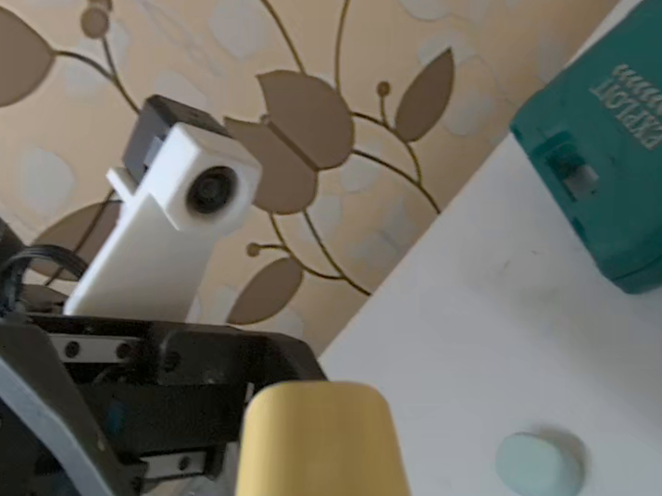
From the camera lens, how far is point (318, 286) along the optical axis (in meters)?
0.767

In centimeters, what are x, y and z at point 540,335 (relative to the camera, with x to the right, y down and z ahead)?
(17.3, 6.8, 51.7)

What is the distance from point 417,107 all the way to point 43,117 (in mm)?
406

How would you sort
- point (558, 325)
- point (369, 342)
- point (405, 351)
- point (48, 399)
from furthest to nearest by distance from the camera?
1. point (369, 342)
2. point (405, 351)
3. point (558, 325)
4. point (48, 399)

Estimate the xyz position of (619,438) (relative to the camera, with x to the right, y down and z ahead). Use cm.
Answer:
(19.4, 12.0, 41.9)

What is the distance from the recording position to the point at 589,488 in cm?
41.5

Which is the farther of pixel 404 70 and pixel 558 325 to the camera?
pixel 404 70

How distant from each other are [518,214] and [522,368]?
17.0 centimetres

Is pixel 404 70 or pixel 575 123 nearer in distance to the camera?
pixel 575 123

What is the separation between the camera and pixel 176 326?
259 millimetres

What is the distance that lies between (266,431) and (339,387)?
0.016m

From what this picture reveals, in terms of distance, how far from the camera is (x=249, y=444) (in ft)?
0.317

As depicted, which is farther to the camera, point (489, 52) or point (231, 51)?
point (489, 52)

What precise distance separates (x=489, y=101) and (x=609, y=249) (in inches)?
13.52

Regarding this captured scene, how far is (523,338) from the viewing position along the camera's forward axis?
52.8 centimetres

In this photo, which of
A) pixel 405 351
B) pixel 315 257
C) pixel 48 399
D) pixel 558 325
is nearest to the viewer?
pixel 48 399

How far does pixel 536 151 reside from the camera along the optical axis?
57.4 centimetres

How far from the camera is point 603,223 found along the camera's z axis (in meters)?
0.465

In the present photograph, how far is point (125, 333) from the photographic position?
250 millimetres

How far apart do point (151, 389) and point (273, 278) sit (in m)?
0.497

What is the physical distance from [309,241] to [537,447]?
37.8 cm

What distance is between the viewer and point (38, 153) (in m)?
0.631

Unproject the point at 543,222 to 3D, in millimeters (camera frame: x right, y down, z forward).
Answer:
(199, -21, 588)
